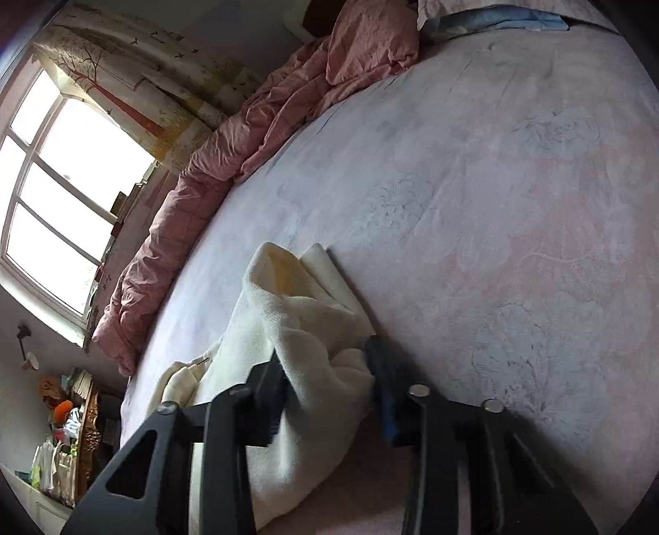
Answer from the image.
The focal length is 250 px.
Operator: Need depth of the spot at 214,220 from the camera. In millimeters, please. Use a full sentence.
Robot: The distance between the lens and the spot at 214,220 is 760 millimeters.
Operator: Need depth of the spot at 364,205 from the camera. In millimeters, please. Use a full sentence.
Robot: The distance between the lens and the spot at 364,205 is 209 millimeters.
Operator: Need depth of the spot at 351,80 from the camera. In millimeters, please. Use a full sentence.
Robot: The distance between the lens and the spot at 351,80 is 431 millimeters.
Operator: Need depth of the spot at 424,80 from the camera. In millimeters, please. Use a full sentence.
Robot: The distance between the lens and the spot at 424,80 is 264 millimeters.
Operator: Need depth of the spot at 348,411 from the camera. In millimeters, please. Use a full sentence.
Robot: The distance between the lens and the spot at 348,411 is 90 millimeters.
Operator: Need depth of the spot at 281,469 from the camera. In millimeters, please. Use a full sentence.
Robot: The distance between the lens and the spot at 281,469 is 83 millimeters.
